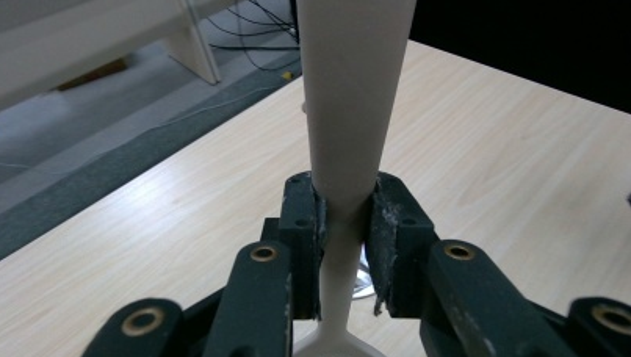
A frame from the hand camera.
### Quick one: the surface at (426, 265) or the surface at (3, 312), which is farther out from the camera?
The surface at (3, 312).

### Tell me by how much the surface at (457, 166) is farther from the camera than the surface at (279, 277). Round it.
37 centimeters.

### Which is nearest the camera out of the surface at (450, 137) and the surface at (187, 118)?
The surface at (450, 137).

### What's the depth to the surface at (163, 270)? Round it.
37 centimeters.

